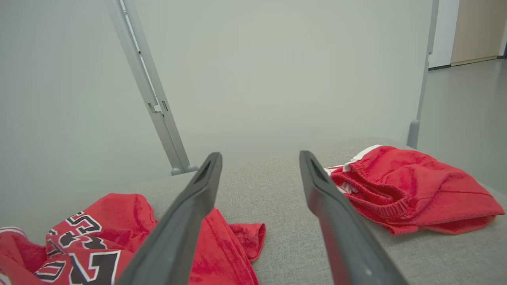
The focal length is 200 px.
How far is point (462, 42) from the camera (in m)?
2.689
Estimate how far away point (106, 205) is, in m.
0.288
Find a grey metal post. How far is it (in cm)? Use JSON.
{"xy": [122, 10], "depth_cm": 56.0}
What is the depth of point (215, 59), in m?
0.637
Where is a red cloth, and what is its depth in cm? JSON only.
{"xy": [414, 194], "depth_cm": 22.4}
